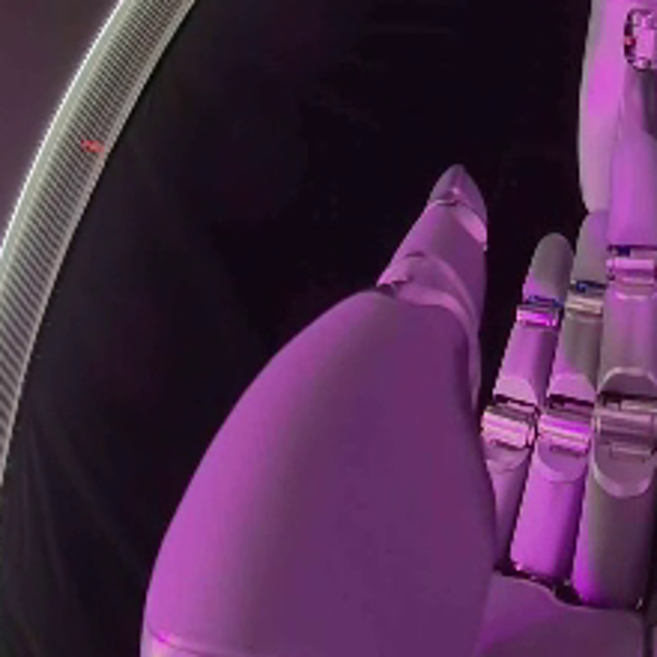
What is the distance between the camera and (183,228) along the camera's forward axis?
3.128 feet

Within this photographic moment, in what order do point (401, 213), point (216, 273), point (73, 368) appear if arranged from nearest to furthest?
point (401, 213) < point (216, 273) < point (73, 368)

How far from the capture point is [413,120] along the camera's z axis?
742mm

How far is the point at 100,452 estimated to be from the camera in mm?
935

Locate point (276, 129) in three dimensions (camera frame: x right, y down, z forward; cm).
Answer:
(-12.8, -35.5, 89.0)

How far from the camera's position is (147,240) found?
100.6cm

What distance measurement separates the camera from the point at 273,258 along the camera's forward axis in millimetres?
814

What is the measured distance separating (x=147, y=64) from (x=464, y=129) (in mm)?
1068

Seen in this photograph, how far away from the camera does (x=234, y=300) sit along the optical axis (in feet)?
2.743

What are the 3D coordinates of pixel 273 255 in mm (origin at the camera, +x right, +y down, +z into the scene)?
(-111, -116, 815)

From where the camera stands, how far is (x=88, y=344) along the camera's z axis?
1.039 metres

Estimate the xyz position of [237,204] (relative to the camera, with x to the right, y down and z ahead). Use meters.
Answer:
(-0.205, -0.216, 0.889)

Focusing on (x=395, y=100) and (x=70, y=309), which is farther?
(x=70, y=309)

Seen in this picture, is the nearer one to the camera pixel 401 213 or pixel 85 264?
pixel 401 213

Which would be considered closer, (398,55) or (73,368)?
(398,55)

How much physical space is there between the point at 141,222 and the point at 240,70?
404mm

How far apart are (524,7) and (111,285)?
1.126 m

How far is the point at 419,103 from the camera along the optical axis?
0.746m

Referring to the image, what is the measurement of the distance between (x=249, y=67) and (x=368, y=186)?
0.496 m

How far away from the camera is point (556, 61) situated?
636mm

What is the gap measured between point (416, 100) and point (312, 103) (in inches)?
9.49

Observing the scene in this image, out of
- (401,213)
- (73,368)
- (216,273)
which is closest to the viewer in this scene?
(401,213)

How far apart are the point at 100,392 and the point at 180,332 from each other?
30.2 centimetres
